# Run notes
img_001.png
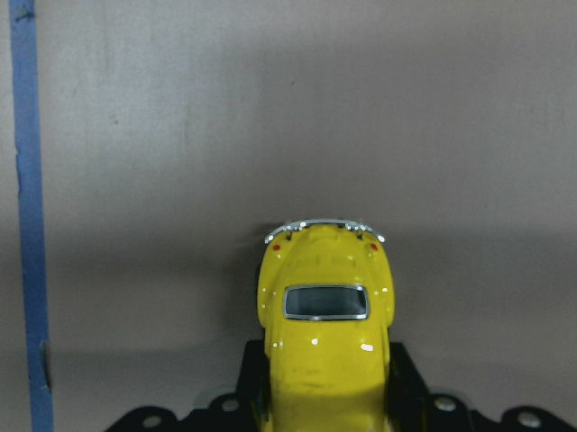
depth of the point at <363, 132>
~6.0 in
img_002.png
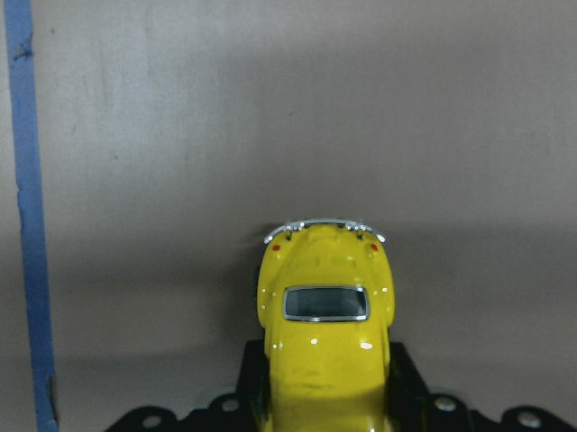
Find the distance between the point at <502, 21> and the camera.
~5.6 in
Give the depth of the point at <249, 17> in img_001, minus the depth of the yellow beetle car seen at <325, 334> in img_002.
0.9 in
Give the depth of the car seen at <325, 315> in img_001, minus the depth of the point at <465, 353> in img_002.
-1.1 in
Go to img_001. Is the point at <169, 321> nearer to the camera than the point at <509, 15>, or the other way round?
The point at <509, 15>
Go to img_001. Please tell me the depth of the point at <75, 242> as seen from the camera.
~6.6 in
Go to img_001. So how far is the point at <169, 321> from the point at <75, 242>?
~1.9 in
